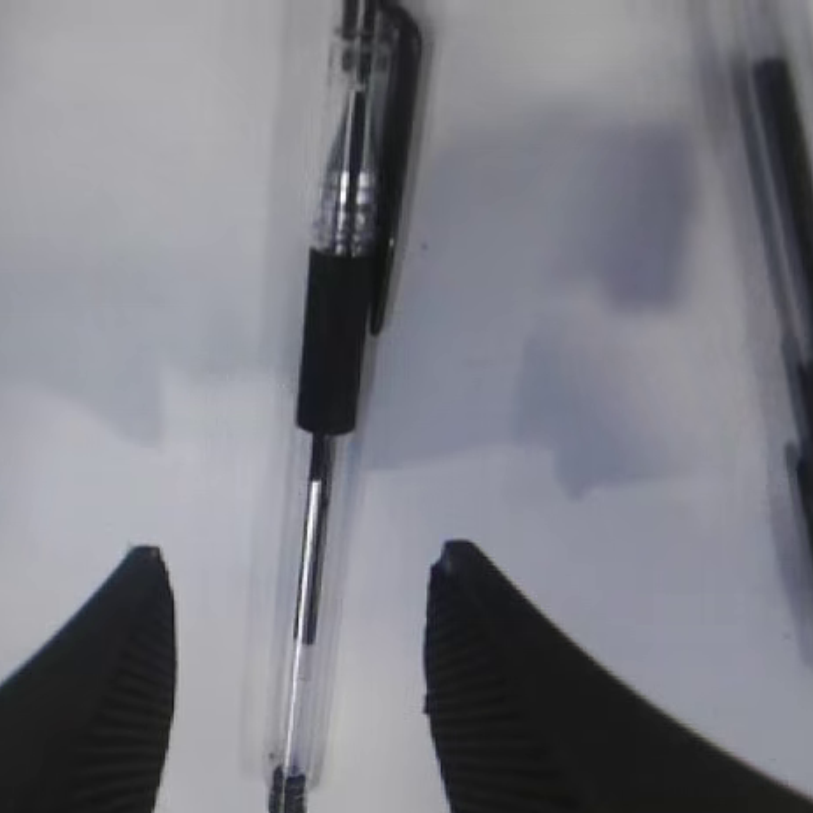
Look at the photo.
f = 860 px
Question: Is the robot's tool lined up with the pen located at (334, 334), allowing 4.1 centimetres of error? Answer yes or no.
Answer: yes

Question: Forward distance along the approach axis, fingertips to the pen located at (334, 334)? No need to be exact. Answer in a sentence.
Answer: The approach-axis offset between the TCP and the pen located at (334, 334) is 3 centimetres.

